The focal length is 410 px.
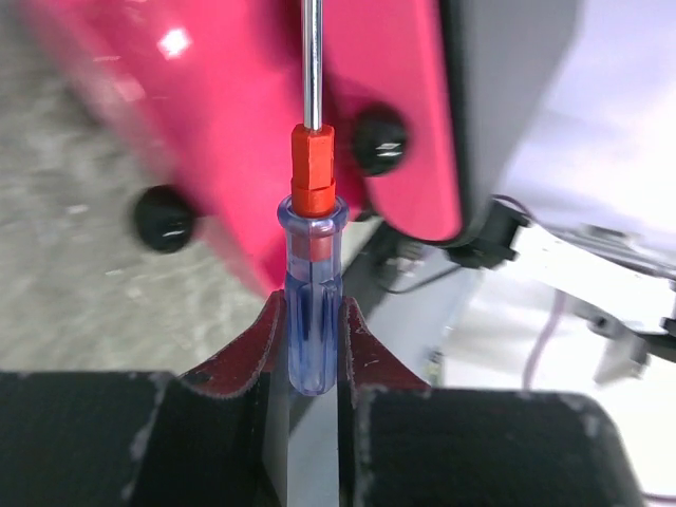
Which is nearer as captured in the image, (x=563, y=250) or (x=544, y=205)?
(x=563, y=250)

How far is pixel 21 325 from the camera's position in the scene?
22.5 centimetres

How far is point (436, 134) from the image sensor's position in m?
0.172

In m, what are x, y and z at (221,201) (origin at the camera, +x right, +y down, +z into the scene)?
(-0.060, -0.029, 0.216)

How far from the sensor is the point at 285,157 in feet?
0.806

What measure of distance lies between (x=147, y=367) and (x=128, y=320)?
0.046m

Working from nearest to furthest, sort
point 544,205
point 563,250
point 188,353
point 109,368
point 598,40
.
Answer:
point 109,368 < point 188,353 < point 563,250 < point 598,40 < point 544,205

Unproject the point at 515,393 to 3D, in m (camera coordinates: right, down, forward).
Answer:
(0.014, 0.011, 0.033)

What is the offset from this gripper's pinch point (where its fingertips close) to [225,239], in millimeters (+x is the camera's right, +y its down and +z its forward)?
(-44, -25, 37)

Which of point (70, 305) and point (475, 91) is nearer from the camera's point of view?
point (475, 91)

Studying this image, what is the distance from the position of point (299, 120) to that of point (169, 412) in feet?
0.741

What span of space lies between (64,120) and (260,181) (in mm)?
104

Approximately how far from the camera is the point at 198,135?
0.193 metres

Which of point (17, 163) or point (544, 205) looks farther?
point (544, 205)

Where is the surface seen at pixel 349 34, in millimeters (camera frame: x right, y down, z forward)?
(5, -83, 153)

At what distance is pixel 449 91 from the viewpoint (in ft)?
0.518

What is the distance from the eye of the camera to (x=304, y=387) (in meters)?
0.148

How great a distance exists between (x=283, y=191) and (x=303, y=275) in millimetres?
135

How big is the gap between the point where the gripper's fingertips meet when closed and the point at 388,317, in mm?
531

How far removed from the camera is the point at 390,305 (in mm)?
656

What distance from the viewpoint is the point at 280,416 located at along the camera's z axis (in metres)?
0.093

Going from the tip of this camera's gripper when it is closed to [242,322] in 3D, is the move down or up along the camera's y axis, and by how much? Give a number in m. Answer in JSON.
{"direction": "down", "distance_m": 0.043}

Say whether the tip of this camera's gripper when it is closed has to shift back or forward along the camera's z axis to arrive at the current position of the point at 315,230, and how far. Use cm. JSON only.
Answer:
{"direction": "back", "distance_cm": 3.1}

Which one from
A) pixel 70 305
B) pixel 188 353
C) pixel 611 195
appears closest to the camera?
pixel 70 305

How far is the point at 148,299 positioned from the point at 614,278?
495 mm

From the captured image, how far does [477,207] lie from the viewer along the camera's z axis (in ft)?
0.698

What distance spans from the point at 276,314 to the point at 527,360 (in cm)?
133.6
